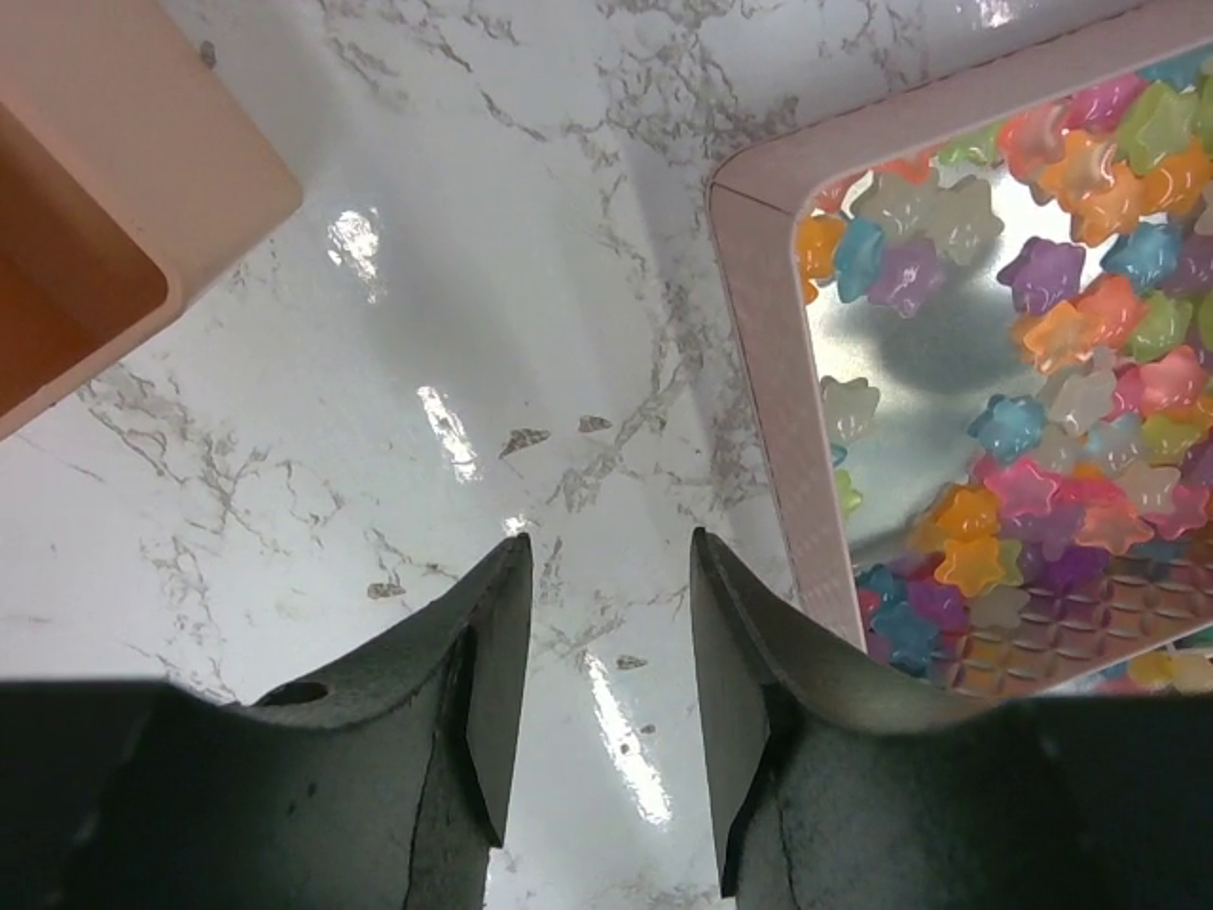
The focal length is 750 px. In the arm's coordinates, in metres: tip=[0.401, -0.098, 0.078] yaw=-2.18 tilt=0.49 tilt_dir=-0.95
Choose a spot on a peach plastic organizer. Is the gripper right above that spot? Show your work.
Peach plastic organizer: pixel (941, 368)
Spot straight below the gripper: (570, 429)
Error right in the image ≈ 0.111 m
Error up in the image ≈ 0.012 m
Image right, in the arm's axes = (cos(yaw), sin(yaw)) = (cos(-2.18), sin(-2.18)) = (-0.572, -0.820)
Image up, in the arm's axes = (-sin(yaw), cos(yaw)) = (0.820, -0.572)
Move = error right × image right + error up × image up = 0.111 × (-0.572, -0.820) + 0.012 × (0.820, -0.572) = (-0.054, -0.098) m
New position = tip + move = (0.401, -0.098) + (-0.054, -0.098) = (0.347, -0.196) m
Distance to move = √((-0.054)² + (-0.098)²) = 0.112 m
Lined up (within 0.02 m)? 0.112 ≥ 0.02, so no
